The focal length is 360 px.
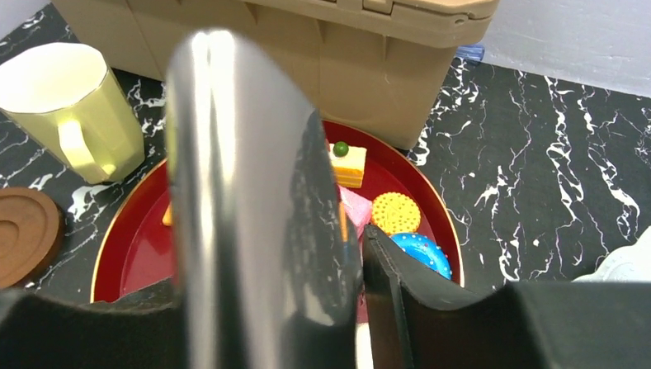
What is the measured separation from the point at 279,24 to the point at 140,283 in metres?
0.249

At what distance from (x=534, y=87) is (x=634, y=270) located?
253 mm

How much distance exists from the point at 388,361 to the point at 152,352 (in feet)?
0.187

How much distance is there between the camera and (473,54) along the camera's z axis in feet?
1.583

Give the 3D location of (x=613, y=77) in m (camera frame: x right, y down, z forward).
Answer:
(0.370, -0.138, 0.450)

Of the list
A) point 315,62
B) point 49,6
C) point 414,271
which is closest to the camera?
point 414,271

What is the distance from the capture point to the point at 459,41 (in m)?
0.245

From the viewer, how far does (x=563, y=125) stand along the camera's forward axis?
0.421 meters

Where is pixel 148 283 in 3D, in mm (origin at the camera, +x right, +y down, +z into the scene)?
(-151, 85, 305)

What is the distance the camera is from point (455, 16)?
0.746ft

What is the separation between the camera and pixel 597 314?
31mm

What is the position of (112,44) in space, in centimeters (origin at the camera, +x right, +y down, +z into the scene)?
(-23.9, -15.7, 40.5)

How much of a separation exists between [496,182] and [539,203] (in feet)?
0.151

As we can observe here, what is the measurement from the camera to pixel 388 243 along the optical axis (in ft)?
0.385

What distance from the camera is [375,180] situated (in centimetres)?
36.5

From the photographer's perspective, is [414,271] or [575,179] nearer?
[414,271]

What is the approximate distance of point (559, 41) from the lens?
1.456ft

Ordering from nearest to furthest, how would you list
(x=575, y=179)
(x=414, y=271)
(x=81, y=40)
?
(x=414, y=271) < (x=575, y=179) < (x=81, y=40)

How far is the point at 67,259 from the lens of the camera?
0.318m

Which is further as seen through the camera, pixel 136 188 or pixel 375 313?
pixel 136 188

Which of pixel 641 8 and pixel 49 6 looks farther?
pixel 49 6

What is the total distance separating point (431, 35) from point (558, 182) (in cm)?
24.3

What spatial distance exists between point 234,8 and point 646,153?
1.531 feet
